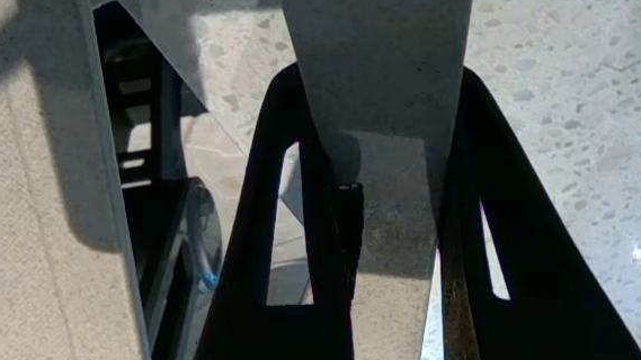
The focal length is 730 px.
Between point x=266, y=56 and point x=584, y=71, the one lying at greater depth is point x=584, y=71.
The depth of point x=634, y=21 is 16.2 cm.
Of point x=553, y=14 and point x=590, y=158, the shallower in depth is point x=553, y=14.
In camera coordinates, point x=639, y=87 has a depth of 17.7 cm.
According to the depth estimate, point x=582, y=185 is 20.3 cm from the camera.
